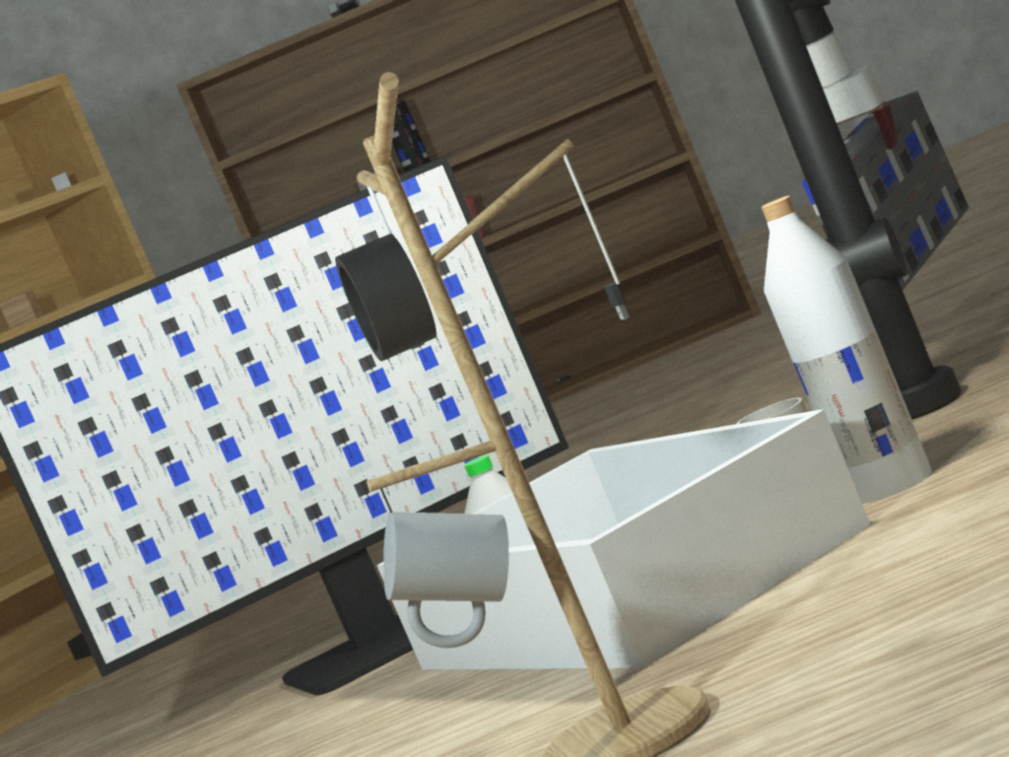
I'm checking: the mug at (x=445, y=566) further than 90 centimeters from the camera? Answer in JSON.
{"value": true}
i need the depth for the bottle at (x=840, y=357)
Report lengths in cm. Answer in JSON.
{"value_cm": 202}
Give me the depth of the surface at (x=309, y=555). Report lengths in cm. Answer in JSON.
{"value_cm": 229}
